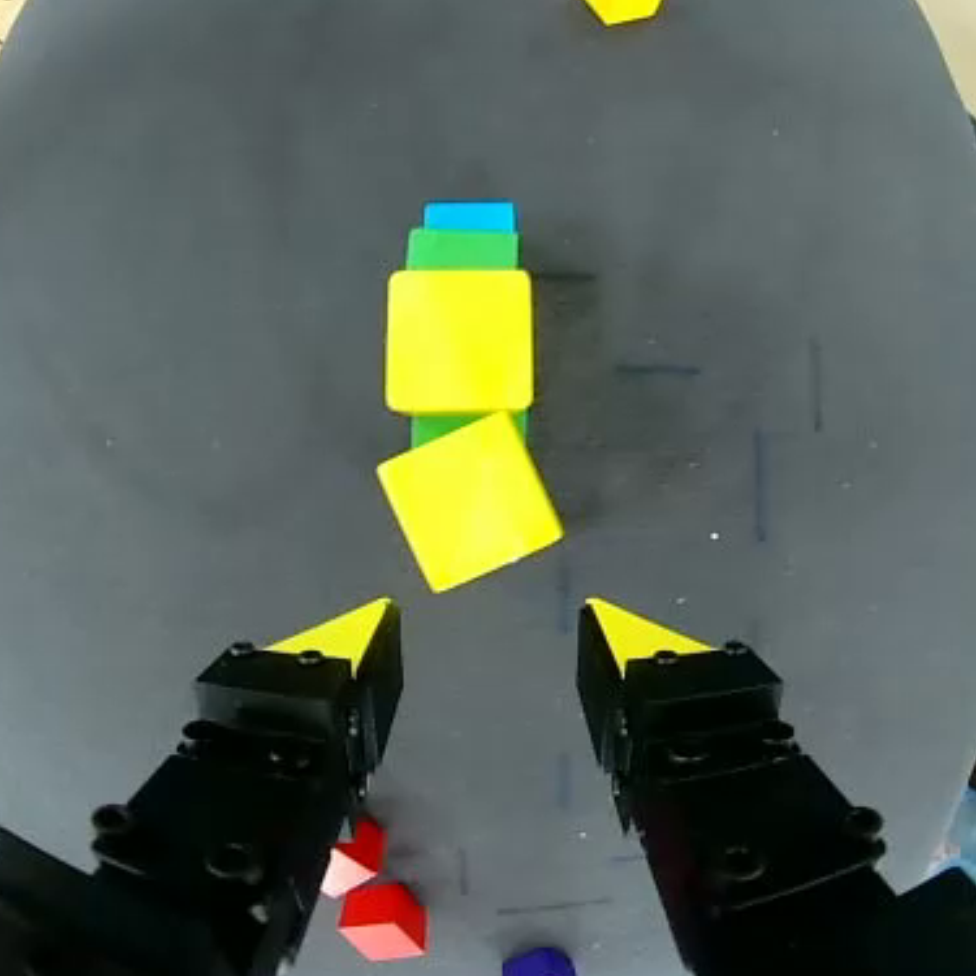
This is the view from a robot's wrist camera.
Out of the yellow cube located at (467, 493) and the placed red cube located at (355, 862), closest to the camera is the yellow cube.
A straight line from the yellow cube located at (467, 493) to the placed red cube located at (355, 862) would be 178mm long.
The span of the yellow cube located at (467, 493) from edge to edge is 30mm.
